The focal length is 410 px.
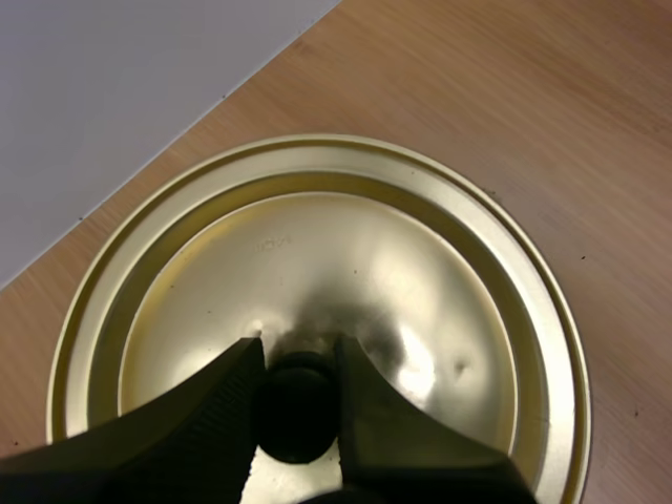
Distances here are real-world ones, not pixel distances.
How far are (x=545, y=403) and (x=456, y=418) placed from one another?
0.092 feet

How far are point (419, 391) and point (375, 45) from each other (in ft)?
0.908

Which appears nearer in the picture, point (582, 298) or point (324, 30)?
point (582, 298)

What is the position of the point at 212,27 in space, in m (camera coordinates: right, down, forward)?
(-0.086, -0.147, 0.265)

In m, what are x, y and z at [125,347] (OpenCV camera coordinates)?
(-0.076, 0.034, 0.142)

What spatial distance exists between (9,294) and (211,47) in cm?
22.0

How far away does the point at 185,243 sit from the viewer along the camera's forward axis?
146 mm

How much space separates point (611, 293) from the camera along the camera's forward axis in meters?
0.257

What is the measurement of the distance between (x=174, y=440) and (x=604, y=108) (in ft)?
1.117

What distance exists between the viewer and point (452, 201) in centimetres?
13.4

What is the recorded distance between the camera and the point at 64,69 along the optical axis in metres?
0.216

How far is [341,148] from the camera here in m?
0.137

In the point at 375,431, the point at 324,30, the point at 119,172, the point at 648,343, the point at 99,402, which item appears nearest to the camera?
the point at 375,431

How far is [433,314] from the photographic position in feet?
0.463

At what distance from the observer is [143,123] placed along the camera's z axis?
27.3 centimetres

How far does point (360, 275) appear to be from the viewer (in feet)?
0.472

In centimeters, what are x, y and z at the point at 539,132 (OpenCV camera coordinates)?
(14.0, -8.5, 29.1)

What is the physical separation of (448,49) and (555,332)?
0.854 ft

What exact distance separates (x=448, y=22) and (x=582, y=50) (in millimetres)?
103

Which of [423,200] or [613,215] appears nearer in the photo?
[423,200]

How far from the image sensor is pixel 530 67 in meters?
0.306

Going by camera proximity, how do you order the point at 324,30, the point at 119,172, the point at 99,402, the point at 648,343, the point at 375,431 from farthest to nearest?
the point at 324,30, the point at 119,172, the point at 648,343, the point at 99,402, the point at 375,431

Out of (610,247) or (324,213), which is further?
(610,247)
